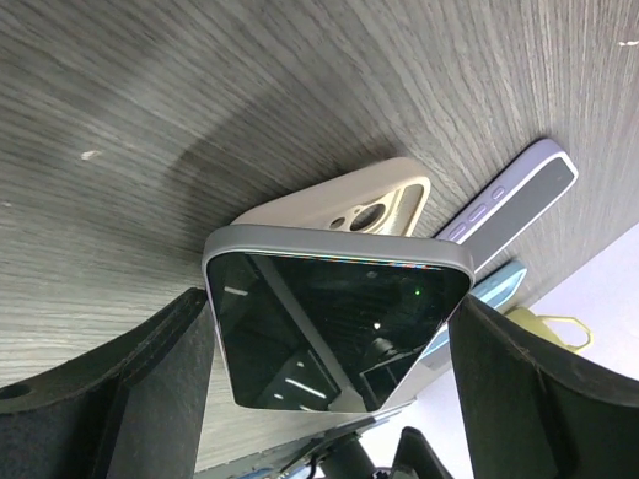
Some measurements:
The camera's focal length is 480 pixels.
Prompt: What's the depth of the phone at 331,322 in this frame?
Response: about 6 in

Prompt: Of the spot at 161,20 and the cream case at 374,200, which one is farther from the camera?
Response: the cream case at 374,200

Prompt: Find the distance between the spot at 592,233 and the camera.
Response: about 22 in

Prompt: Could you estimate how much farther the spot at 563,87 is from the camera than the spot at 463,119?
Response: about 1 in

